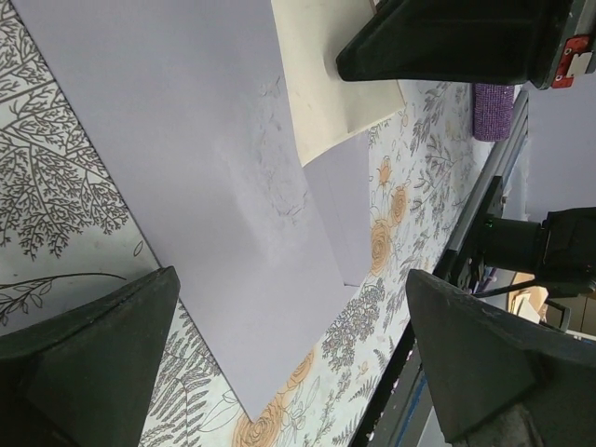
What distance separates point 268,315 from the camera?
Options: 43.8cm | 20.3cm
20.3cm
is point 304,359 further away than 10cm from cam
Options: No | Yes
Yes
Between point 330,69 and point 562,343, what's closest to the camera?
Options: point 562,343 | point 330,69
point 562,343
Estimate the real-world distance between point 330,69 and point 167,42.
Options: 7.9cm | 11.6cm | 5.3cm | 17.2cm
7.9cm
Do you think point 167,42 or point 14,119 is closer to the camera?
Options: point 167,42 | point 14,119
point 14,119
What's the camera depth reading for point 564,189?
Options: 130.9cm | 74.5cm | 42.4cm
74.5cm
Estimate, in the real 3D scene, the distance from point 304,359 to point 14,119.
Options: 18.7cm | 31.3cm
18.7cm
